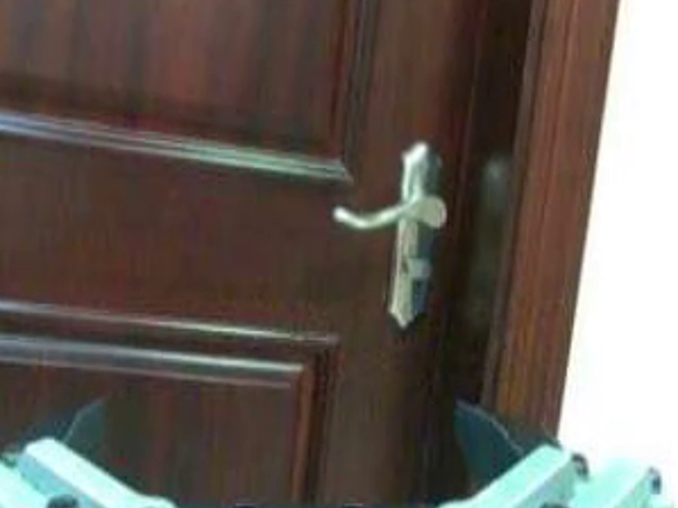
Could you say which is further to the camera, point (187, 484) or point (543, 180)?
point (187, 484)

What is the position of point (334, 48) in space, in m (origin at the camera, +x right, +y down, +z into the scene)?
(-0.005, -0.159, 0.753)

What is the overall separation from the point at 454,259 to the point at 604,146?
16.7cm

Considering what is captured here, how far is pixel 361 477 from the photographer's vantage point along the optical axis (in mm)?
834

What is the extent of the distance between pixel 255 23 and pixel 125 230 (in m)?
0.201

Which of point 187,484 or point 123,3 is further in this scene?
point 187,484

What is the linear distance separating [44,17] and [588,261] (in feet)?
1.828

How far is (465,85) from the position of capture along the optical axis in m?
0.792

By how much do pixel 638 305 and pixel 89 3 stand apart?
58.6 cm

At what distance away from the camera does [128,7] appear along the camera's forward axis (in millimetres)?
689

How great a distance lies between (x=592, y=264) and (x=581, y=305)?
32mm

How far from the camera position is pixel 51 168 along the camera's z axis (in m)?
0.689

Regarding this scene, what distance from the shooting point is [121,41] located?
27.24 inches

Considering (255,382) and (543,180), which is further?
(255,382)

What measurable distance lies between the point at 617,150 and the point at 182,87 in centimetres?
42.7

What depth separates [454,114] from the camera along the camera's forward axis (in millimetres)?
797

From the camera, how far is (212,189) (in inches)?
29.03

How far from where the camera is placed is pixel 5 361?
2.319 feet

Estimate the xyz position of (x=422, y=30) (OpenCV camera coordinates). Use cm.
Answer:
(8.7, -17.6, 77.5)

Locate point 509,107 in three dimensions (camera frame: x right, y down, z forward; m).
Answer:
(0.164, -0.109, 0.740)

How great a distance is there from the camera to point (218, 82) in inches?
28.53
